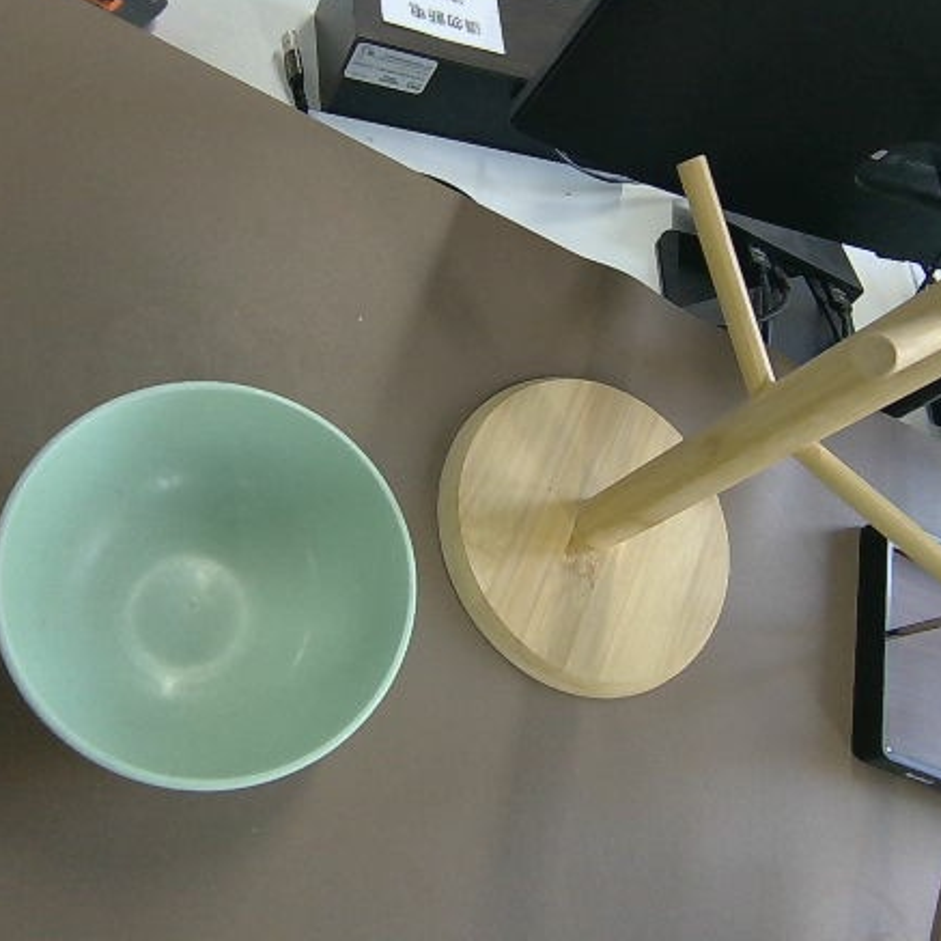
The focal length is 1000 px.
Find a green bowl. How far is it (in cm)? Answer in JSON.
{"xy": [201, 569], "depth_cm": 36.3}
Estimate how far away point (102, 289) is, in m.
0.400
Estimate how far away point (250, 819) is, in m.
0.350
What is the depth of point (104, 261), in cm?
40.5
